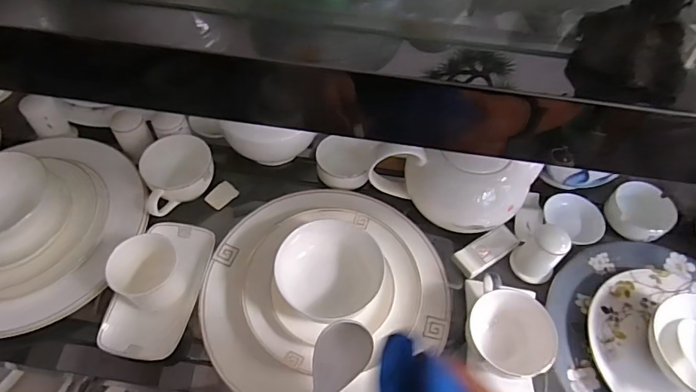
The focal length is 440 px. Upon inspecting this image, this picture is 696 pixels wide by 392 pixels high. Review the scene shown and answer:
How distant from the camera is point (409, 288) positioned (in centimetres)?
49.9

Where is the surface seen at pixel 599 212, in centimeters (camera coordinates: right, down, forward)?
(32.5, 2.2, 57.1)

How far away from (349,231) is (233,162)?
271 mm

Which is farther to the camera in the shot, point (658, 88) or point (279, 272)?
point (279, 272)

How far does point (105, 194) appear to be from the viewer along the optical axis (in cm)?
53.6

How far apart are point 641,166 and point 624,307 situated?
1.69 m

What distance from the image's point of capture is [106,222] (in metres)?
0.53

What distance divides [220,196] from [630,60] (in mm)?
495

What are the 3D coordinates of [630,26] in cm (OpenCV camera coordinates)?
(13.3, -8.0, 20.7)

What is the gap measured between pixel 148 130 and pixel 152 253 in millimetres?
201

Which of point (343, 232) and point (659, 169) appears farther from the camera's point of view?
point (659, 169)

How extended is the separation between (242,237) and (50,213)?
214 millimetres

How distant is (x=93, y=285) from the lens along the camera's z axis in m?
0.50

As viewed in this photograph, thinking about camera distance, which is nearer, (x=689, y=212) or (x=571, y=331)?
(x=571, y=331)

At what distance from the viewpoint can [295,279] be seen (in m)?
0.47

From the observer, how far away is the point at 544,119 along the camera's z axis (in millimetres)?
557

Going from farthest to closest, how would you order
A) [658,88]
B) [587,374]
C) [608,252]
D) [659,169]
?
[659,169] > [608,252] > [587,374] > [658,88]

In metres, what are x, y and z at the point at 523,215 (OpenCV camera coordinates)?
(0.233, 0.027, 0.586)

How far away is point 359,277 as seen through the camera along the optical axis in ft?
1.60

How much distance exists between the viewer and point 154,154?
0.56m

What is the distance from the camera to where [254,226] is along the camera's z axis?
558 mm

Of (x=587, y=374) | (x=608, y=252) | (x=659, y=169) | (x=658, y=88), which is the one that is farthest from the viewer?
(x=659, y=169)

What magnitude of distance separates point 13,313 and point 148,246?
0.17m
